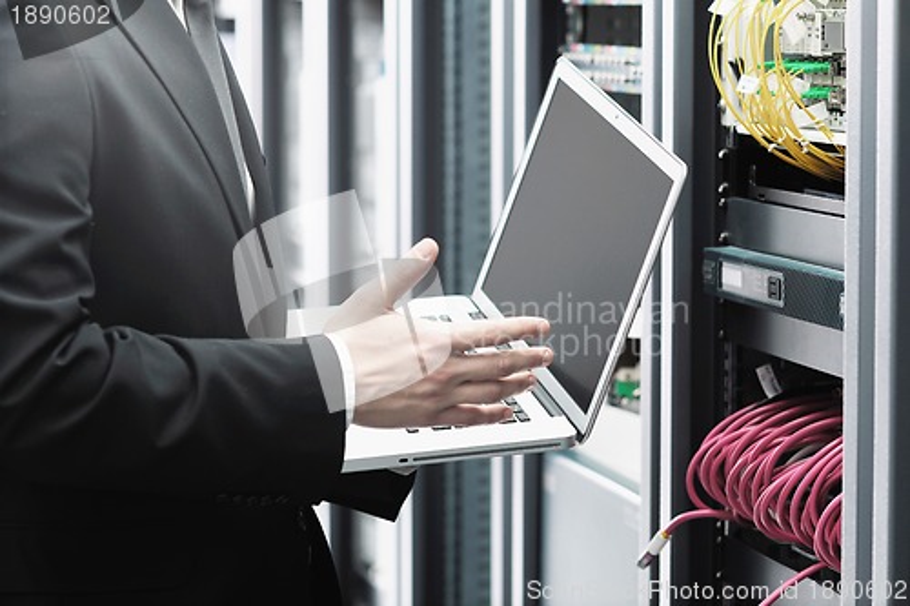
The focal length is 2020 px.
Q1. Whats the length of the silver laptop @ <557, 275>
[1] 123 centimeters
[2] 36 centimeters
[3] 67 centimeters
A1. 2

Q2. Say the depth of the silver laptop @ <557, 275>.
[1] 202 centimeters
[2] 92 centimeters
A2. 1

Q3. Could you work out the distance between the silver laptop @ <557, 275> and the laptop keyboard @ <505, 401>?
[1] 34 centimeters
[2] 17 centimeters
[3] 69 centimeters
[4] 138 centimeters
A3. 2

Q4. Depth comparison between the laptop keyboard @ <505, 401> and the white shirt cuff @ <344, 373>: which is farther?
[1] the laptop keyboard
[2] the white shirt cuff
A4. 1

